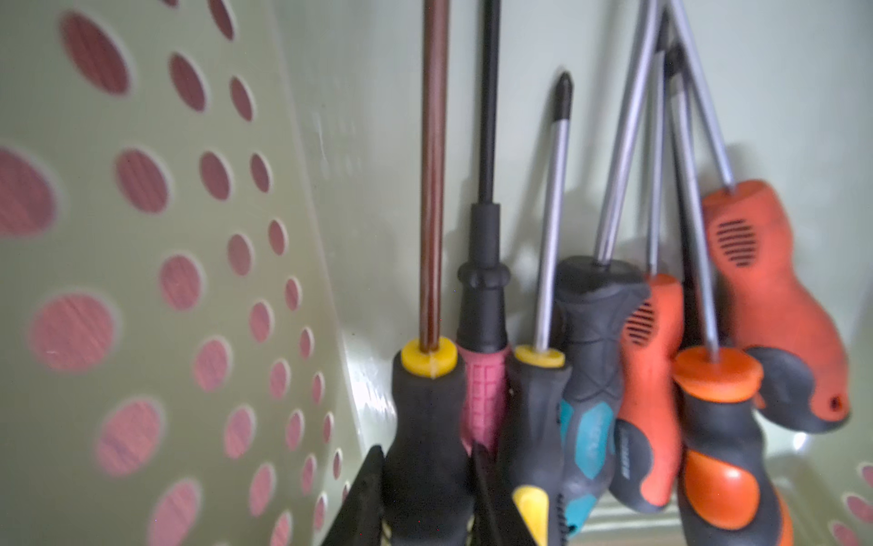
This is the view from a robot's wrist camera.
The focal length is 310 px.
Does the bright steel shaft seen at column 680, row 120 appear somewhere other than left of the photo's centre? Yes.
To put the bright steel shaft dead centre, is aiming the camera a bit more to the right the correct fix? Yes.
